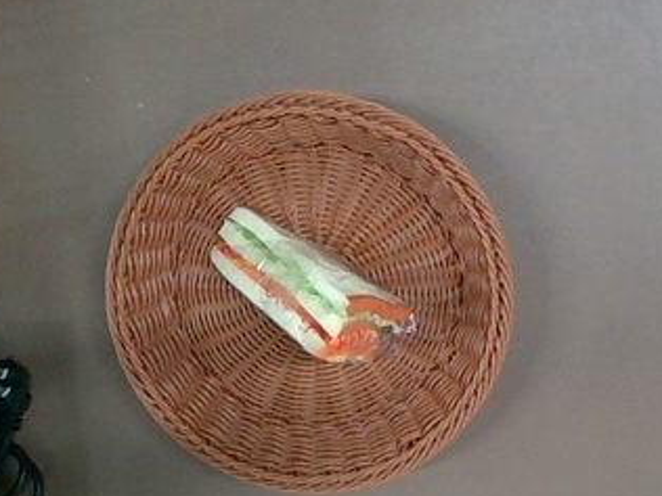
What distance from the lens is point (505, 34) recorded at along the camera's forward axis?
23.77 inches

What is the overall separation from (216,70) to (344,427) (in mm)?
291

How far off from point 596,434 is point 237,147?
14.13 inches

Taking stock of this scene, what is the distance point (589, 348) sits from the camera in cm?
62.4

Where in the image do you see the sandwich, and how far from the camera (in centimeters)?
(311, 285), 53.4 centimeters

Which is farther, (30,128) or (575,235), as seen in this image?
(30,128)

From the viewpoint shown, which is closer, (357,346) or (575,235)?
(357,346)

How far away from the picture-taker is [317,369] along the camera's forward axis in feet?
2.100

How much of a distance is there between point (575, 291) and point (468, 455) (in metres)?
0.159

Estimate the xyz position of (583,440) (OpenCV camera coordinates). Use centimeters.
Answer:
(20.5, 15.7, 63.3)

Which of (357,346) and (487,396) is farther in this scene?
(487,396)

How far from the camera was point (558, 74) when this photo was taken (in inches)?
23.70

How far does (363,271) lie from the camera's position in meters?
0.626

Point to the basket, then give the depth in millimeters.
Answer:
(187, 379), 636 millimeters

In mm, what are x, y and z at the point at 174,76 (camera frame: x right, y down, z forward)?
(-115, -129, 641)

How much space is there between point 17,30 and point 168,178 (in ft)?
0.567

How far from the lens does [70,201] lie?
2.176ft

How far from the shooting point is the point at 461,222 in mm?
590

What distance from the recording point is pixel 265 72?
0.631 m
